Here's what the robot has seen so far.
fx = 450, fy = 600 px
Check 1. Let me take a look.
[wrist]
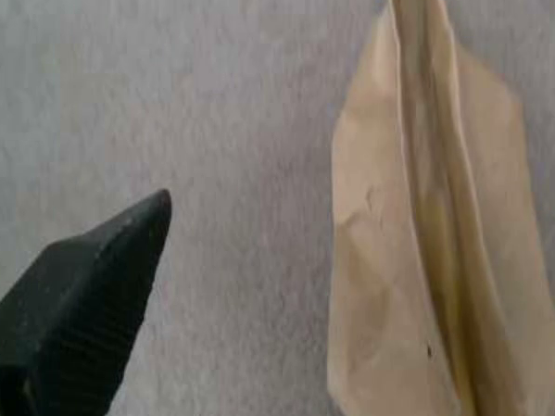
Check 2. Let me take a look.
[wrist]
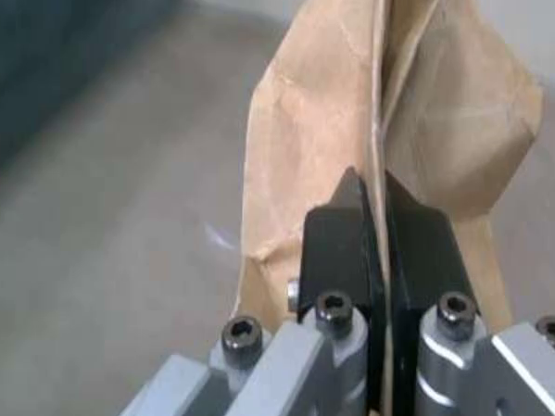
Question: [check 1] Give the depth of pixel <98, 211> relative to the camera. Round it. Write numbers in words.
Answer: Twenty-seven centimetres.

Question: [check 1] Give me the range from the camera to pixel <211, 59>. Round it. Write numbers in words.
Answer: Twenty-eight centimetres.

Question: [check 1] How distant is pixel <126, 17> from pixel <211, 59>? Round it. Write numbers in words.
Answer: Seven centimetres.

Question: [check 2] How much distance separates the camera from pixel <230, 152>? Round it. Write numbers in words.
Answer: Seventy-three centimetres.

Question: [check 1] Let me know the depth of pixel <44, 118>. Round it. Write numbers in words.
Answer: Thirty-one centimetres.

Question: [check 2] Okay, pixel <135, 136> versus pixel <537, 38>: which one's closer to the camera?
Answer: Pixel <537, 38>.

